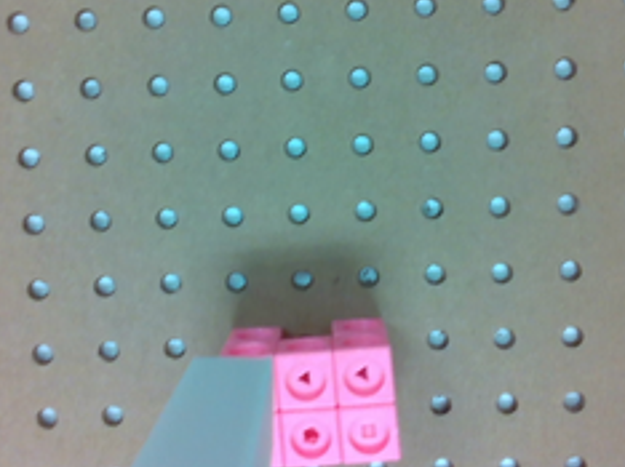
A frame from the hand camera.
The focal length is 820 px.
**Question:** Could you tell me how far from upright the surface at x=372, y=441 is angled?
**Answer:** 86 degrees

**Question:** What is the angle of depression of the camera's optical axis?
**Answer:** 82 degrees

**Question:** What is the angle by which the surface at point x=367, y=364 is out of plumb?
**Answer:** 81 degrees

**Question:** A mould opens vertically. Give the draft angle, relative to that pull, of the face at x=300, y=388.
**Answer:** 80 degrees

